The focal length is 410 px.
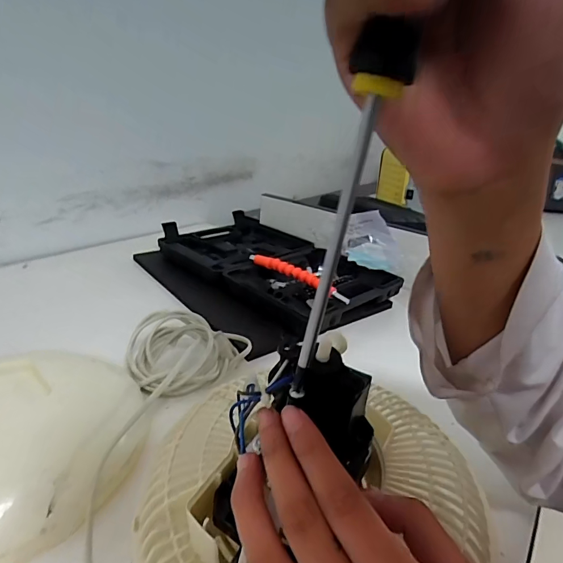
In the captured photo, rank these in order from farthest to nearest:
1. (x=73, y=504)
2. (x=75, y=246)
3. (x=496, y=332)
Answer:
(x=75, y=246) → (x=73, y=504) → (x=496, y=332)

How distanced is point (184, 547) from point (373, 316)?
39.7 centimetres

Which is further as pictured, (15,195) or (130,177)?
(130,177)

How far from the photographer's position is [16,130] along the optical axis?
0.56 m

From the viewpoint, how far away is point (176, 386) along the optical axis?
366mm

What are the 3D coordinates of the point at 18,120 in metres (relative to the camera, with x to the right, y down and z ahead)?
(-0.363, -0.222, 0.563)

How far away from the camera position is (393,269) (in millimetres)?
605

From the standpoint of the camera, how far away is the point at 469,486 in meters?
0.25

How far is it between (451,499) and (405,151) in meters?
0.20

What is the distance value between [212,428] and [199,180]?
0.70 m

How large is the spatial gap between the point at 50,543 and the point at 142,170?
0.61 meters

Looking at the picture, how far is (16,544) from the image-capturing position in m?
0.23

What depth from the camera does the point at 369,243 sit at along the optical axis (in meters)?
0.62

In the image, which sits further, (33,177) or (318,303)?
(33,177)

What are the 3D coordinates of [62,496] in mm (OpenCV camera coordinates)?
(-136, 133, 252)

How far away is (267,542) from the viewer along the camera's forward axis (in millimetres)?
161

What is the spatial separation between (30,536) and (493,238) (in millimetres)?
299

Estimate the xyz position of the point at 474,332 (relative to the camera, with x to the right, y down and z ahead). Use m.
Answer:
(0.106, 0.028, 0.224)

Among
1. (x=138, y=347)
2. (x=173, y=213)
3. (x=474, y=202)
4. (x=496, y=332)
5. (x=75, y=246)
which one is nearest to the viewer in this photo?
(x=474, y=202)

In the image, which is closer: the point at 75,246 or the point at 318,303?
the point at 318,303

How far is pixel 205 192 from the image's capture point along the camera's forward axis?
894 mm

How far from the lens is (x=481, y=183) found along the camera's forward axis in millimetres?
162

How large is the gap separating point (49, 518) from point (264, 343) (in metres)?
0.26
